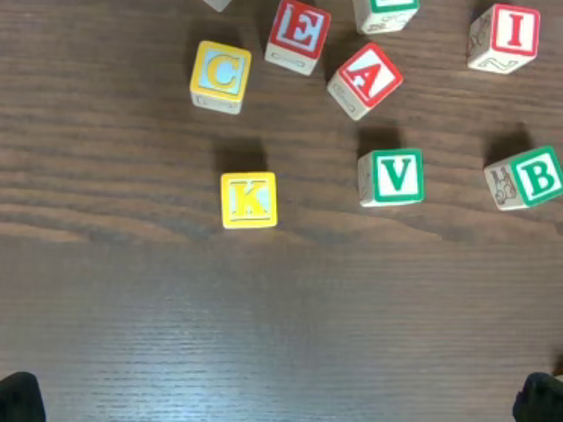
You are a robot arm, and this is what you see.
1. Determine whether the wooden block at pixel (222, 66) is narrower than 0.6 inches.
No
2. Work out how far the green-faced cube at pixel (390, 167) is from the camera's viewpoint. In inches, please. Round it.
11
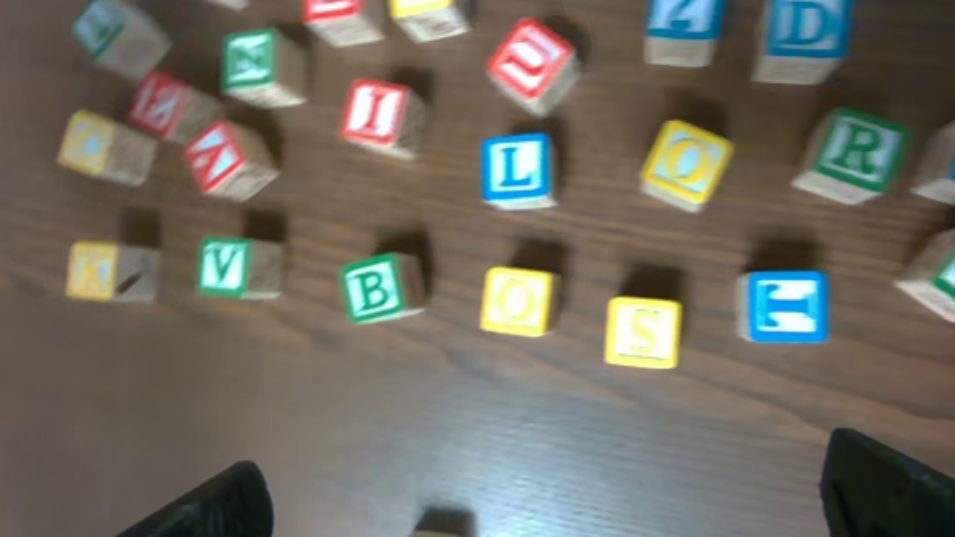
3. Determine whether the yellow cube at pixel (644, 318) is narrower than 2 inches.
Yes
4. Work out how far the yellow cube at pixel (644, 318) is from the camera's viewpoint. In inches, please. Round it.
10
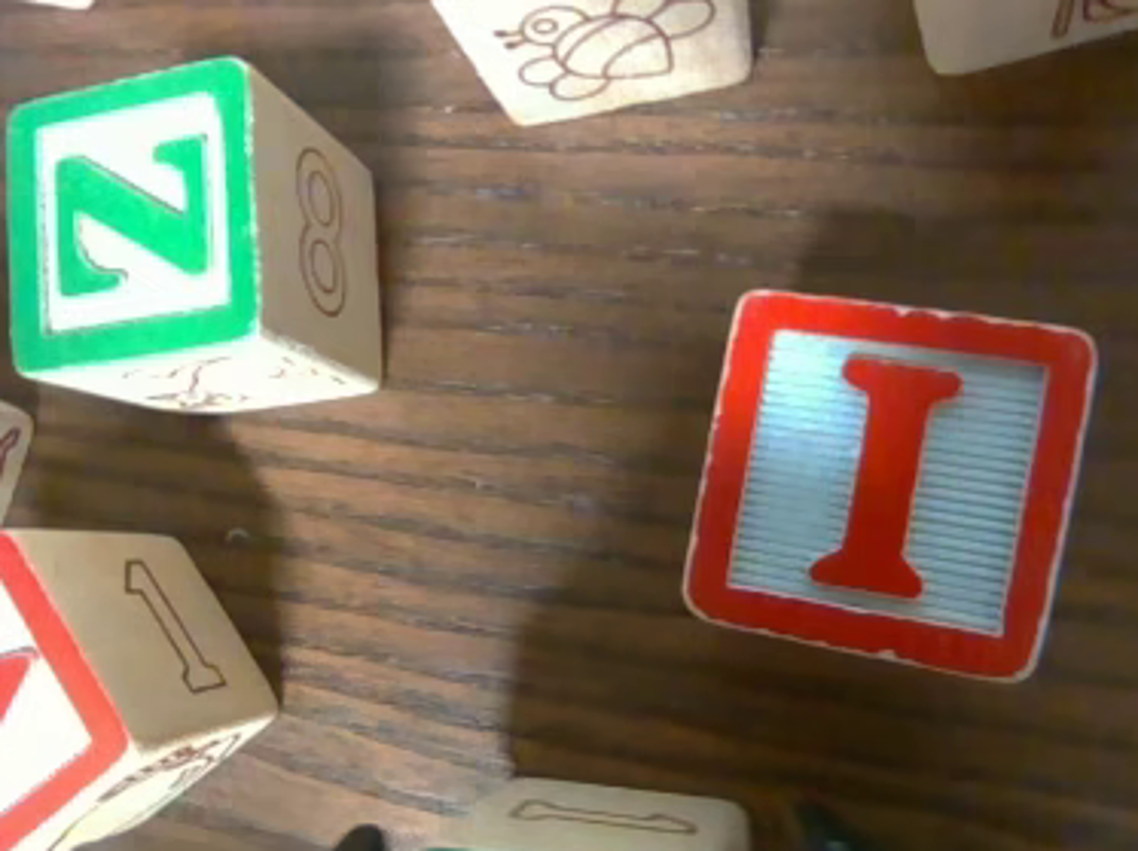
5. Work out how far the green-faced cube at pixel (190, 196) is from the camera's viewpoint. In inches, please. Round it.
4
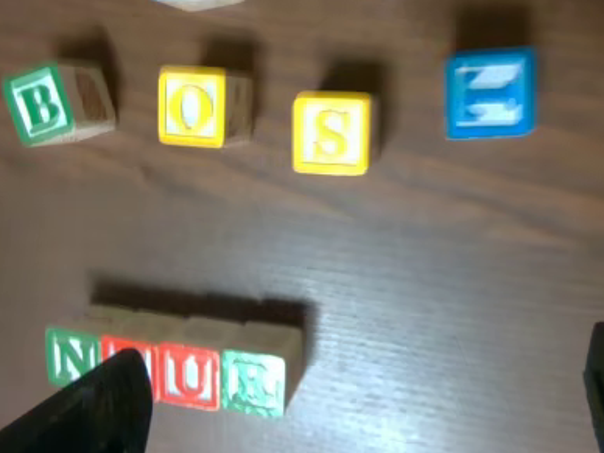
6. Work out how far the wooden block at pixel (56, 97) is from the camera's viewpoint. In inches, please. Round it.
9
